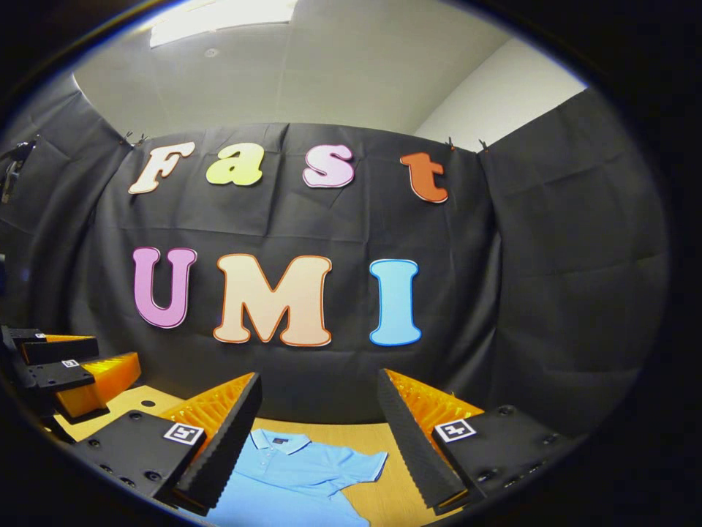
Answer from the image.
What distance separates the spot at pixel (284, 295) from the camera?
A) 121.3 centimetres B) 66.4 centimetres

B) 66.4 centimetres

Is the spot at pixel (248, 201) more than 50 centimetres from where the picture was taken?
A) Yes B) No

A) Yes

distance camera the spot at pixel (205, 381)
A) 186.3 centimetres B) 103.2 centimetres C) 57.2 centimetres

C) 57.2 centimetres

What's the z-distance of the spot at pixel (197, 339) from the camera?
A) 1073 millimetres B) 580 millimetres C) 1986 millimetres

B) 580 millimetres

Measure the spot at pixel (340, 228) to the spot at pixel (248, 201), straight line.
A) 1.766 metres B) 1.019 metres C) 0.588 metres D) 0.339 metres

D) 0.339 metres

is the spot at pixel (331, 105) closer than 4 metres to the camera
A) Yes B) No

A) Yes

